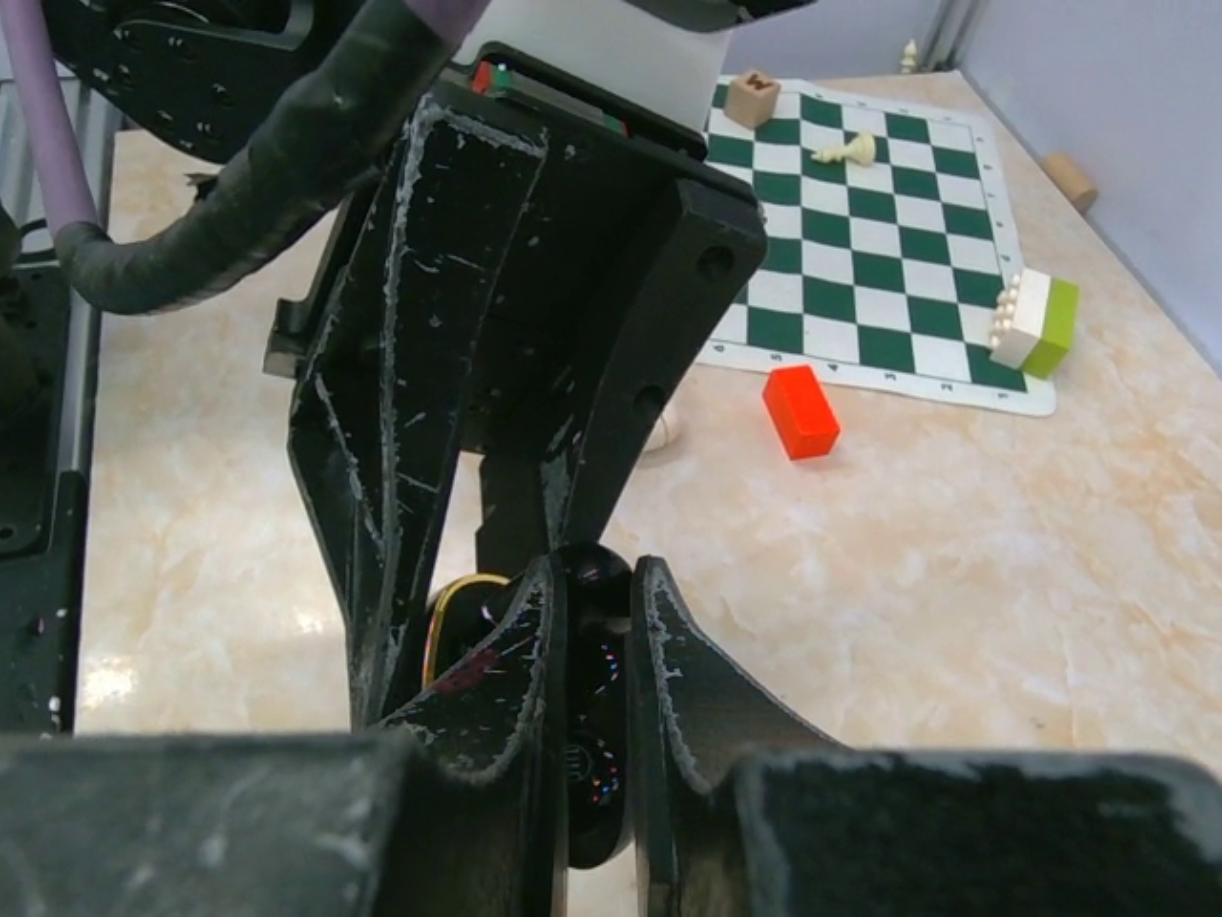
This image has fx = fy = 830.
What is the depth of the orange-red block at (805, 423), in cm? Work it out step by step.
Actual span: about 5.6 cm
Edge pixels: (781, 369), (820, 456)
Span in pixels = sqrt((820 - 781)^2 + (456 - 369)^2) = 95 px
Depth = focal length * actual span / span in pixels = 830 * 5.6 / 95 = 48.9 cm
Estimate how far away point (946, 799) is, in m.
0.03
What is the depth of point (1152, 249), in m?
0.63
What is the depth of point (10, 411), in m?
0.42
